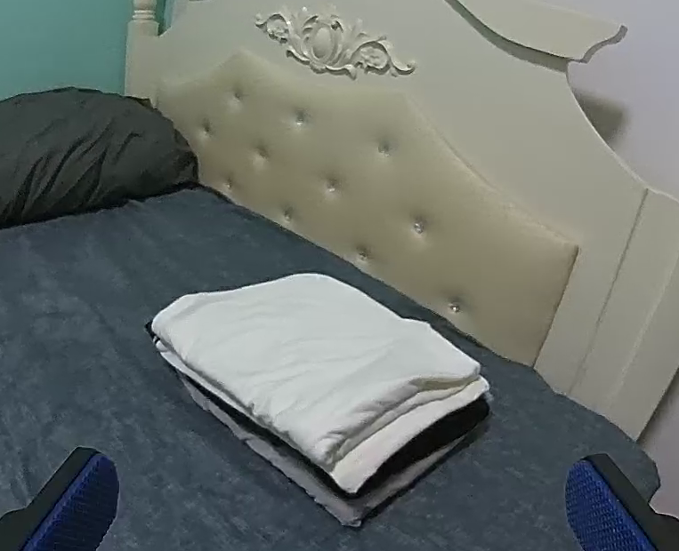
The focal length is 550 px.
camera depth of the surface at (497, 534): 53 centimeters
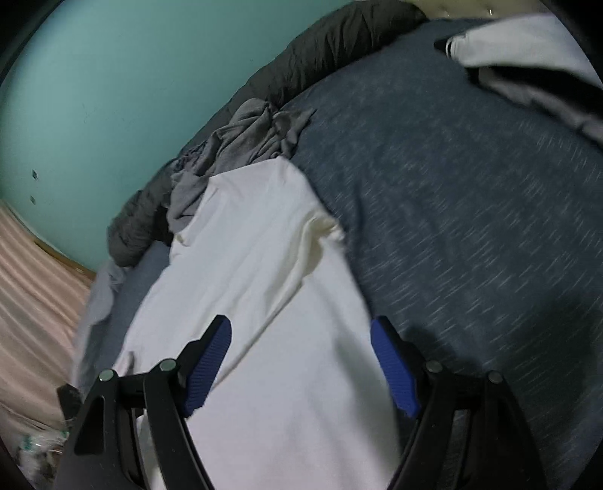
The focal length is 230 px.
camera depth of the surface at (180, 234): 49 centimeters
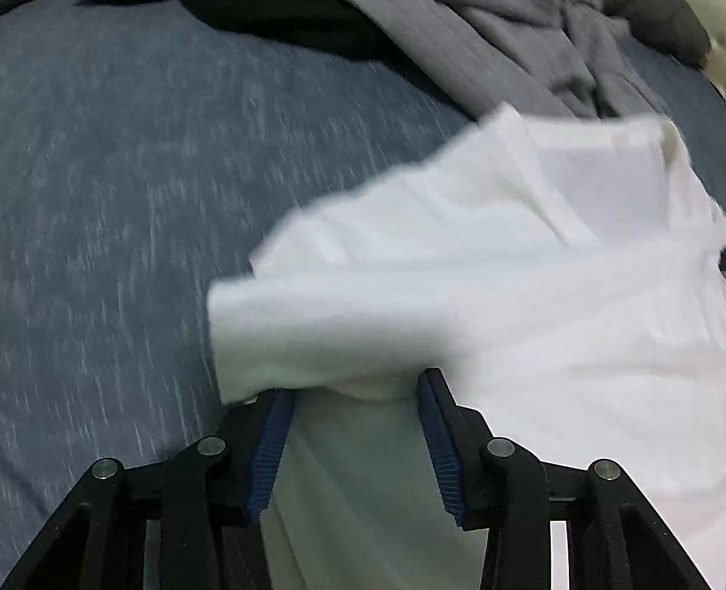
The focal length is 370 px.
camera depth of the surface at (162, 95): 16 centimeters
